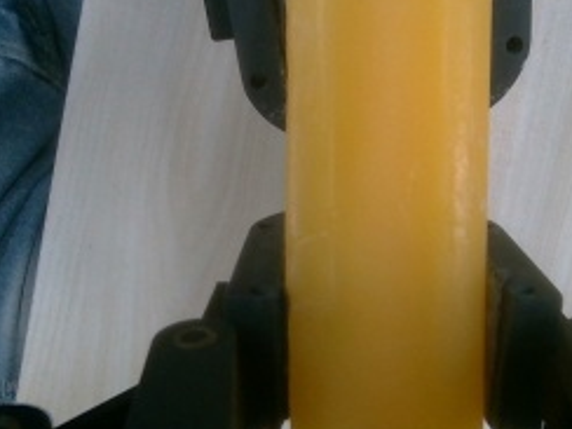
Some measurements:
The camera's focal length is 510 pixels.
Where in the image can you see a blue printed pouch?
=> not in frame
What's the distance to the spot at x=94, y=184 from the camera position? Roughly is fine.
=> 9 in
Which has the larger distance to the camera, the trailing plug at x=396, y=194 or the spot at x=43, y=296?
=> trailing plug not found
Check if the spot at x=48, y=83 is closer to camera than the spot at x=402, y=221. Reply YES or NO.
=> NO
